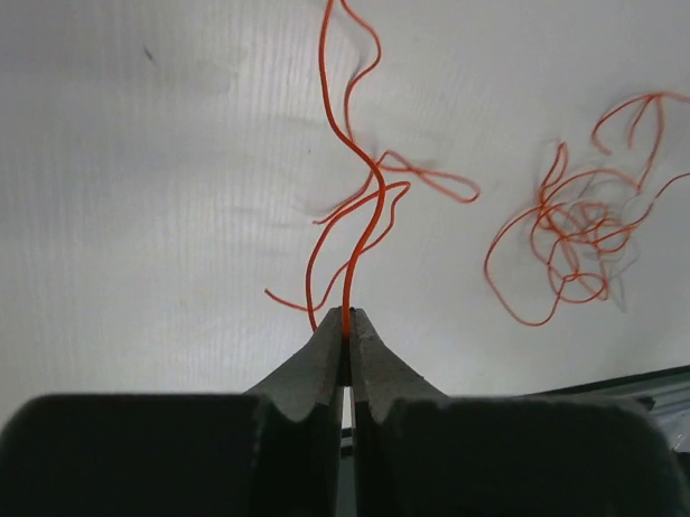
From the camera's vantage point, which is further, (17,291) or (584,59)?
(584,59)

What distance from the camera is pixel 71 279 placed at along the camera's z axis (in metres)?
0.231

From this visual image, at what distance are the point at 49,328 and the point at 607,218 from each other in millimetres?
420

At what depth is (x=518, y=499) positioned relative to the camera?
2.8cm

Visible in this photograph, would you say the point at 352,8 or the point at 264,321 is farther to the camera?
the point at 264,321

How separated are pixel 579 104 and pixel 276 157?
0.216m

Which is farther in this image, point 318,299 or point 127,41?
point 318,299

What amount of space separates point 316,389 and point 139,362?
0.230m

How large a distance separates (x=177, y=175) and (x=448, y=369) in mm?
287

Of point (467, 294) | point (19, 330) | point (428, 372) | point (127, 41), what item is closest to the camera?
point (127, 41)

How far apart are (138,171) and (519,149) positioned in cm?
24.0

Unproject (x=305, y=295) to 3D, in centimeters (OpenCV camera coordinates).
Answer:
(-2.6, 2.5, 29.4)

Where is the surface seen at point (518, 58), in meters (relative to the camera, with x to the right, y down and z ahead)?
(0.106, -0.122, 0.267)

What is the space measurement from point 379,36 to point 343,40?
20mm

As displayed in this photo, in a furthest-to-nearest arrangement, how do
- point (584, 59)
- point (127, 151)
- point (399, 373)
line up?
point (584, 59), point (127, 151), point (399, 373)

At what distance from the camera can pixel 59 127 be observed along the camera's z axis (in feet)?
0.647

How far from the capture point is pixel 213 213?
24.3 cm

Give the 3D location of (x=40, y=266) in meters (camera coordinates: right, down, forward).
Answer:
(-0.154, 0.004, 0.223)

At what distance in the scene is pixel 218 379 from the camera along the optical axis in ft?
0.991

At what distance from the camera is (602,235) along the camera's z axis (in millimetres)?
385

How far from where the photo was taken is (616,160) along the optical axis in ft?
1.131

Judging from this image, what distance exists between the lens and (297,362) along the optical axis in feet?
0.315

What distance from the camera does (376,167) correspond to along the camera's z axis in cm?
26.5
